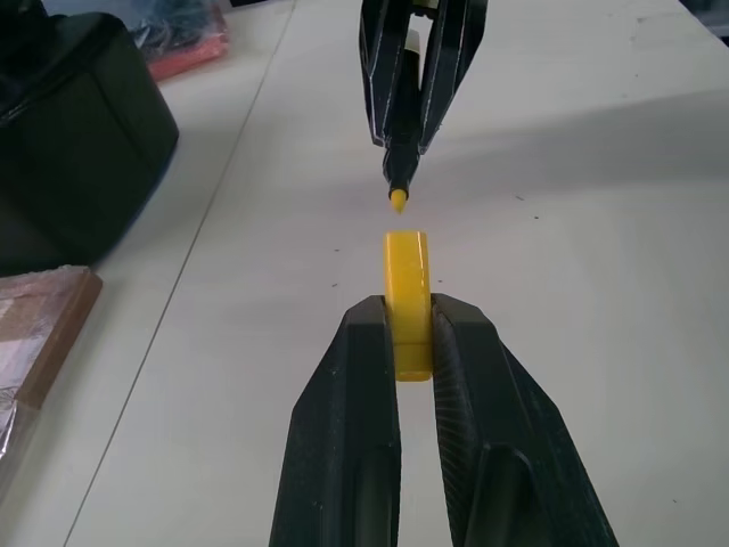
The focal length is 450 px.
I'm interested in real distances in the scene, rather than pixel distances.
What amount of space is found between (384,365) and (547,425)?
0.083ft

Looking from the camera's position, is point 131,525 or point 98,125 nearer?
point 131,525

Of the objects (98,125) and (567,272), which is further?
(98,125)

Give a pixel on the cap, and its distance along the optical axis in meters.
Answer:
(408, 300), 0.094 meters

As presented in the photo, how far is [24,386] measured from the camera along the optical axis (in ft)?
0.791

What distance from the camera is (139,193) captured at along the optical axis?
346mm

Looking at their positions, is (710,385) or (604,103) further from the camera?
(604,103)

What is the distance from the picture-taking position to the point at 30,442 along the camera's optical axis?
0.233 meters

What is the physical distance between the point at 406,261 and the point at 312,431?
0.147ft

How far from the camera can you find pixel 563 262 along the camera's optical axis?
236 millimetres

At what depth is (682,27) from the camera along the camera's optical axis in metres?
0.368

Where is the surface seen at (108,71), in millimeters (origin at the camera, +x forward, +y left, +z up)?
(316, 182, 146)

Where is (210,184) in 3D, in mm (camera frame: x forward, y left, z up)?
(357, 123, 73)

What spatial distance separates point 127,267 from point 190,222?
5.3cm

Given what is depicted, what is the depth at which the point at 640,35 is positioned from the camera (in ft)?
1.221

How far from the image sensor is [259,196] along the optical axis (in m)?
0.332

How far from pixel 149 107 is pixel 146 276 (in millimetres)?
153

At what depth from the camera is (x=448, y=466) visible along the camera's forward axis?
7.4 cm
